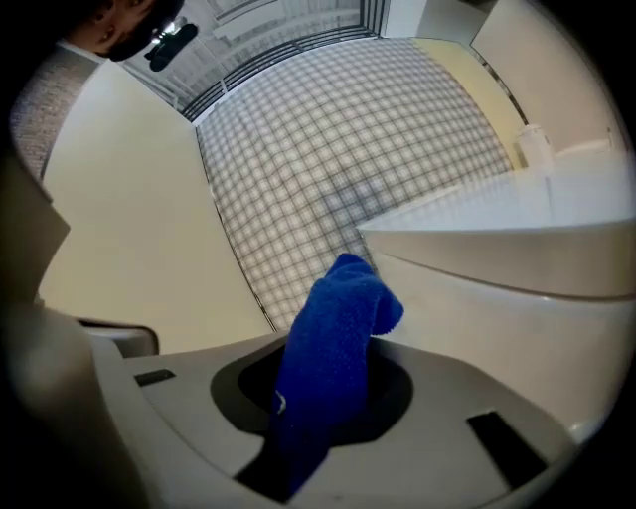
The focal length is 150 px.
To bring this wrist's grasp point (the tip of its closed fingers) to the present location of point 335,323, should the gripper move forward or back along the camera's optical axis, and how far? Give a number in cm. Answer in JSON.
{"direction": "back", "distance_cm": 3.8}

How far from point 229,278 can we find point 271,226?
361 mm

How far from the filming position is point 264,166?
0.679m

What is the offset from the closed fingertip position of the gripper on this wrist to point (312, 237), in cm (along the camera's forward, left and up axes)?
(59.5, 2.1, 13.8)

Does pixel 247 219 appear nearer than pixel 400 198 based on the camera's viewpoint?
No

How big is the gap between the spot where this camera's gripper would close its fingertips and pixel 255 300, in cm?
83.8

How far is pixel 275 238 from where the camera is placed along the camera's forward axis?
732mm

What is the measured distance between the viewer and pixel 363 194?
628 millimetres

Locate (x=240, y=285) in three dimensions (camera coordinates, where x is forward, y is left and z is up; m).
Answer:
(0.774, 0.432, -0.172)

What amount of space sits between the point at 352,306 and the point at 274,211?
2.367 feet

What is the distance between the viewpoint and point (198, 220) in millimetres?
644

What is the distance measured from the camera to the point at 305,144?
630mm

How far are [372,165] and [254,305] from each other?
95.4cm

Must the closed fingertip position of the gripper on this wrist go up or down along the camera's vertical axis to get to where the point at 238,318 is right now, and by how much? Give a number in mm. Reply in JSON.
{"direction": "down", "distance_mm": 276}

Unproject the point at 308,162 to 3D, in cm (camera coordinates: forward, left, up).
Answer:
(64.4, 4.7, 43.9)

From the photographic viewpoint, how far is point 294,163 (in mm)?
653

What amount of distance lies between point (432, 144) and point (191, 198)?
1264 mm

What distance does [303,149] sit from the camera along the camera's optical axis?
0.635 metres

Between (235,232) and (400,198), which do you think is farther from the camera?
(235,232)

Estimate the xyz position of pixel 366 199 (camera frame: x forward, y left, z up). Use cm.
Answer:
(62.8, -21.3, 24.8)

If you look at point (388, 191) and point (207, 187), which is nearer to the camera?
point (388, 191)

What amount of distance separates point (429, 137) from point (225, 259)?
1.241 m

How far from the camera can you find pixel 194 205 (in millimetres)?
636

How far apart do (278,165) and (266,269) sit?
0.541 metres

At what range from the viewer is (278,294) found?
0.788 metres
